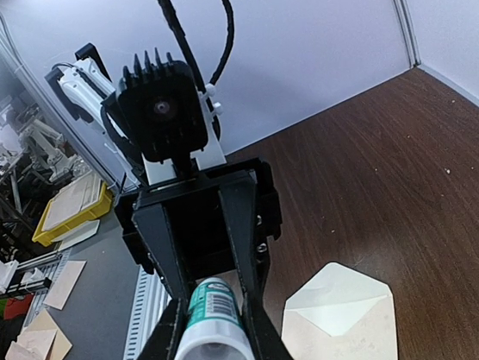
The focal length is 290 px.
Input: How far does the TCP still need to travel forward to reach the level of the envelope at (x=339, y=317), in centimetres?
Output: 15.3 centimetres.
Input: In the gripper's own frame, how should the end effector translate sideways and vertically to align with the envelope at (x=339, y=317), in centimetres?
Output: Right: 18.0 centimetres, down: 25.0 centimetres.
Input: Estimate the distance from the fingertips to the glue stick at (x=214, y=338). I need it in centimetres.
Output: 3.5 centimetres.
